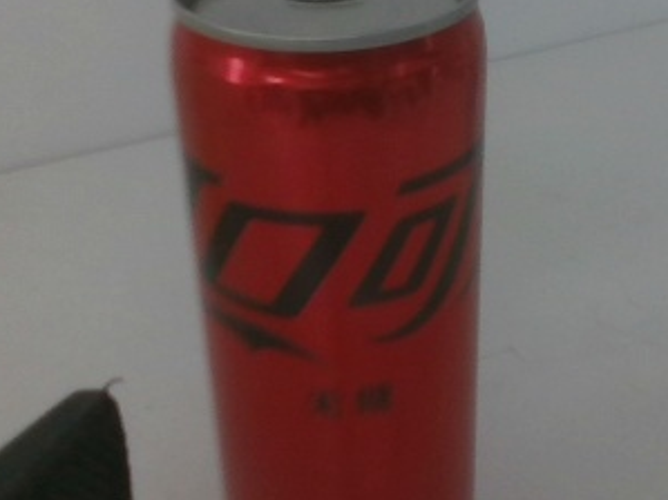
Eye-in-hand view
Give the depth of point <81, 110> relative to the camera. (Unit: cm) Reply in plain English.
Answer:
From the viewpoint of this photo, point <81, 110> is 46.4 cm away.
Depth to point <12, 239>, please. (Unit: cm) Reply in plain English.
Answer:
The distance from the camera to point <12, 239> is 39.5 cm.
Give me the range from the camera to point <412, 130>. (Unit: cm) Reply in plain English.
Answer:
Along the camera's viewing axis, point <412, 130> is 17.0 cm out.
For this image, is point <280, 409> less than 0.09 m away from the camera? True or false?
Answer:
false
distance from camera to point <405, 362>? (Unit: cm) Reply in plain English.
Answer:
In this image, the depth of point <405, 362> is roughly 19.0 cm.
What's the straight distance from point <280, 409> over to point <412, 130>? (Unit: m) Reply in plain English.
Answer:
The 3D distance between point <280, 409> and point <412, 130> comes to 0.060 m.
